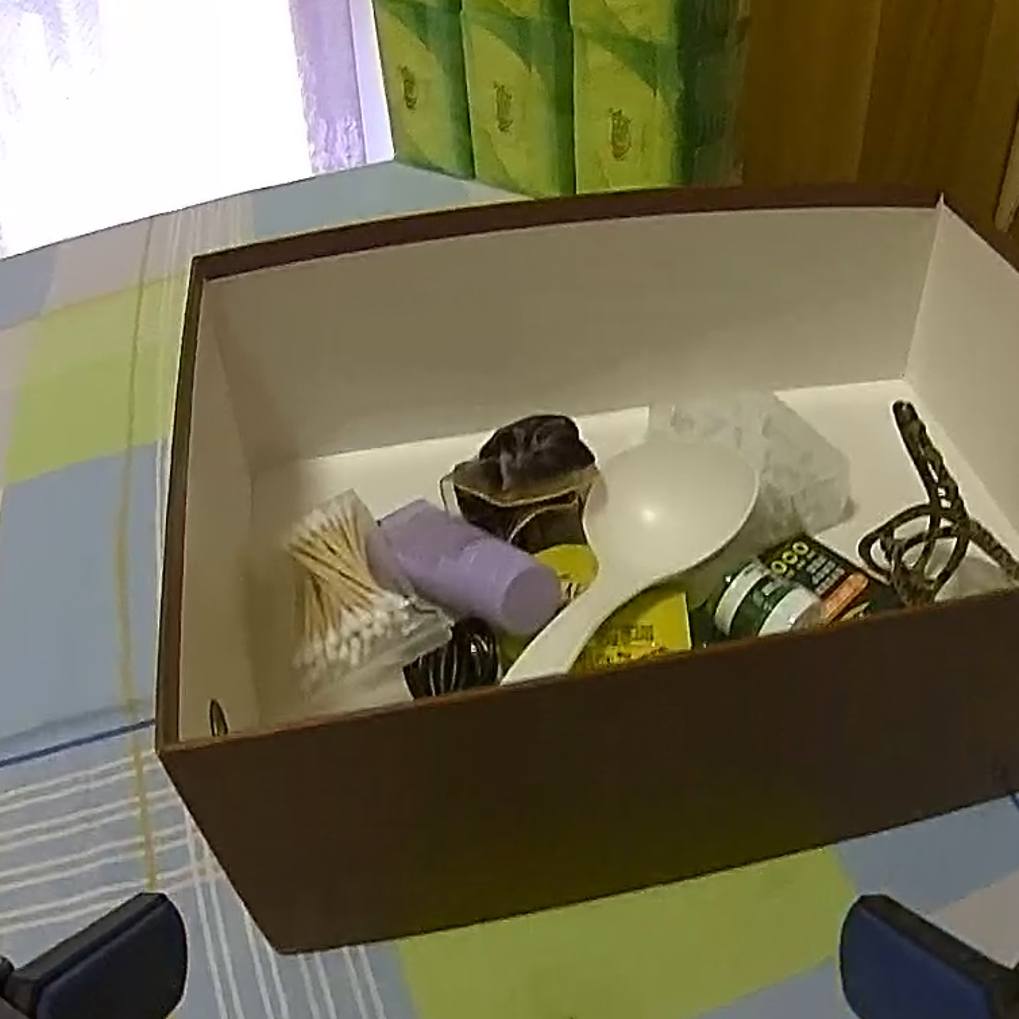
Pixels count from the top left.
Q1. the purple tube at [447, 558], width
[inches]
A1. About 1.2 inches.

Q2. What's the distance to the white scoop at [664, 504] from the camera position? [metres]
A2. About 0.388 metres.

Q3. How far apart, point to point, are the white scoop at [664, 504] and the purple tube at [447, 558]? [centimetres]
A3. About 9.0 centimetres.

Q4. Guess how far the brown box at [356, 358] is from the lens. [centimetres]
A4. About 41.4 centimetres.

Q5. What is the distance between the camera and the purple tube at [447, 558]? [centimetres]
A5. About 36.3 centimetres.

